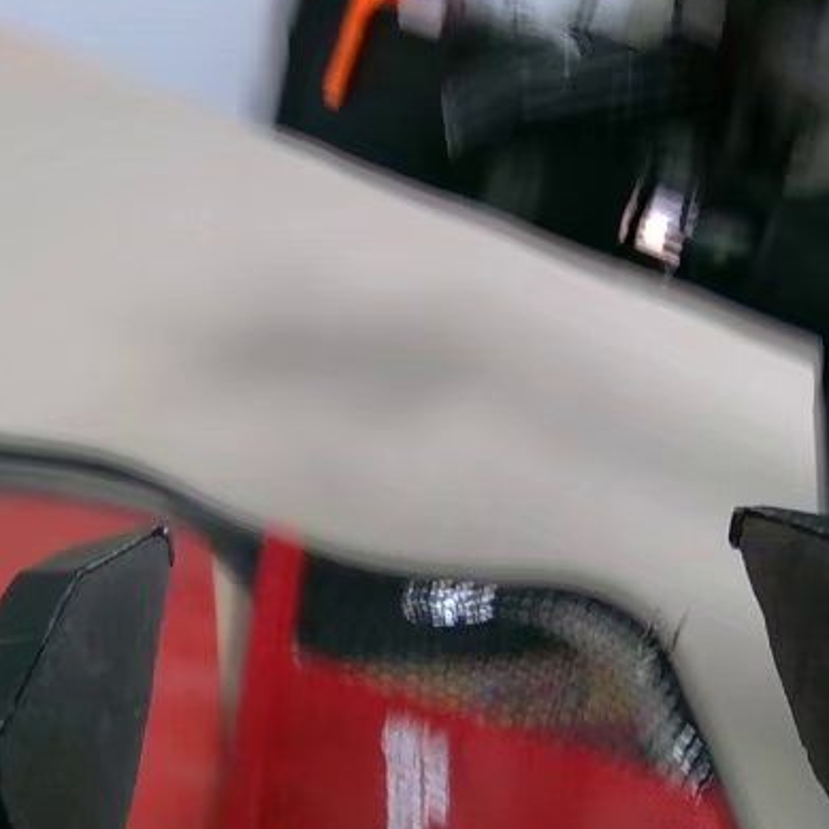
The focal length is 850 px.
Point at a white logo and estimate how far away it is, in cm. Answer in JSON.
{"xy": [412, 751], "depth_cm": 19.5}
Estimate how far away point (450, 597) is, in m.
0.251
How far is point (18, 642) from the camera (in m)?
0.069
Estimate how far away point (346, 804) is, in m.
0.180
